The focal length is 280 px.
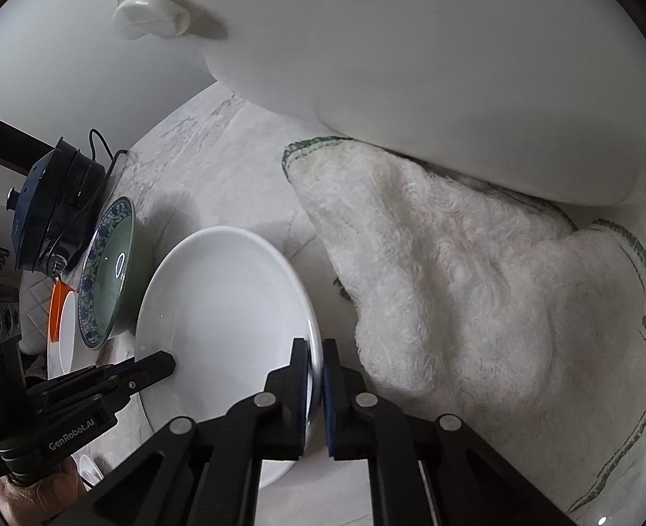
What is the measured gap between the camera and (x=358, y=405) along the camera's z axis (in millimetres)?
75

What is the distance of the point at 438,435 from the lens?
6.1cm

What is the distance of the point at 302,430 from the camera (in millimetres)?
70

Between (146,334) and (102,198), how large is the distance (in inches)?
16.51

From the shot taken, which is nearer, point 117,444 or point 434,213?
point 434,213

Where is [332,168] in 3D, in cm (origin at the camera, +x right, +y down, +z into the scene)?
(0.4, -4.1, 11.4)

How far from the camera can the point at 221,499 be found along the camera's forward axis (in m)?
0.04

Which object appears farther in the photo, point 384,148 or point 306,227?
point 306,227

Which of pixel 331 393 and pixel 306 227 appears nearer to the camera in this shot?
pixel 331 393

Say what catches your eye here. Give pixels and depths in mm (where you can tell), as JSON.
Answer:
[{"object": "white towel", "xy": [466, 280], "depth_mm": 91}, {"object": "plate", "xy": [220, 311], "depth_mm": 162}, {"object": "green bowl", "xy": [109, 272], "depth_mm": 239}, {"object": "cord", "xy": [112, 166]}]

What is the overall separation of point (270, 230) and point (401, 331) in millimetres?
117

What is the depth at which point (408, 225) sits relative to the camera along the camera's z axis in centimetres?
9.2

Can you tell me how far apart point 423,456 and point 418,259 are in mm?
64

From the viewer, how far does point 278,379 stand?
0.09 m

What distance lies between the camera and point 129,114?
2.185ft

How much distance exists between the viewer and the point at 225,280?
0.16 meters

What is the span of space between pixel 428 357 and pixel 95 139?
88.6cm

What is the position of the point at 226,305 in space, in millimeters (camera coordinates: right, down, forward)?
(-60, 26, 160)
